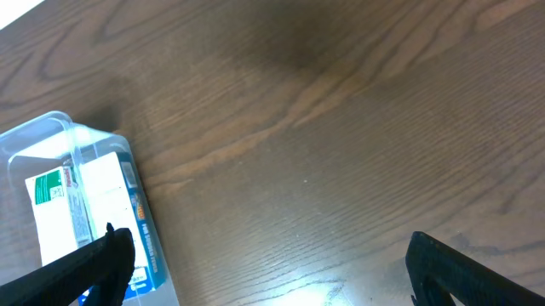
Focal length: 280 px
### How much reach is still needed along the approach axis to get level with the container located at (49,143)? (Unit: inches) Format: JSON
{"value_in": 8.8}

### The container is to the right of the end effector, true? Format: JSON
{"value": false}

